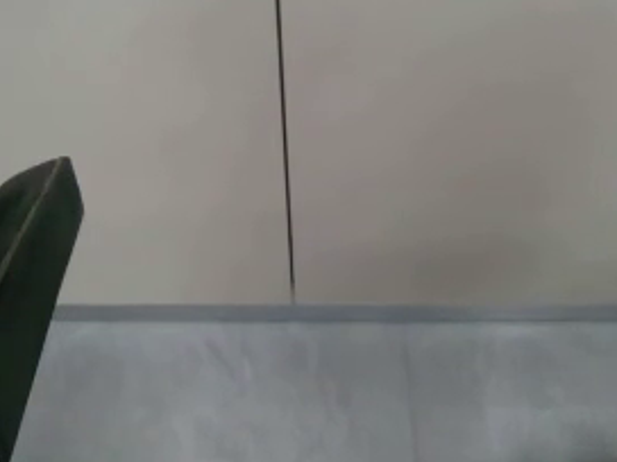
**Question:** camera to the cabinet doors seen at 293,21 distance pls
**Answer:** The cabinet doors seen at 293,21 sits about 0.446 m away.

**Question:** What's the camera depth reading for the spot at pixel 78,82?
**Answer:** The spot at pixel 78,82 sits about 0.482 m away.

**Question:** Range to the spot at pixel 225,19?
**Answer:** Approximately 0.444 m.

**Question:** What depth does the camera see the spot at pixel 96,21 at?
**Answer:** Depth: 0.446 m.

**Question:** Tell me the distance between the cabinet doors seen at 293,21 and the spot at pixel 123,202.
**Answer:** Close to 0.214 m.

